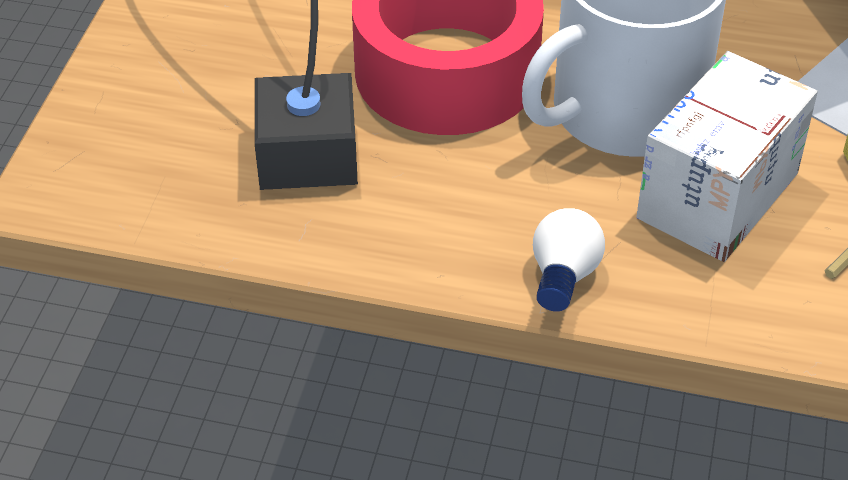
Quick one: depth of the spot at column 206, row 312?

186 centimetres

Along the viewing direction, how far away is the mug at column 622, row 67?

81 centimetres

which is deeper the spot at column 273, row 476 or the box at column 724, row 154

the spot at column 273, row 476

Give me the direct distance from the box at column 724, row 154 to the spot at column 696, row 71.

7 centimetres

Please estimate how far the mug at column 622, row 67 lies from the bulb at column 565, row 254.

11 centimetres

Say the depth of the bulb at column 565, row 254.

77 centimetres

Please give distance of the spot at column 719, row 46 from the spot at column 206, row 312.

106 centimetres

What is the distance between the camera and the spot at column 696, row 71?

82 centimetres

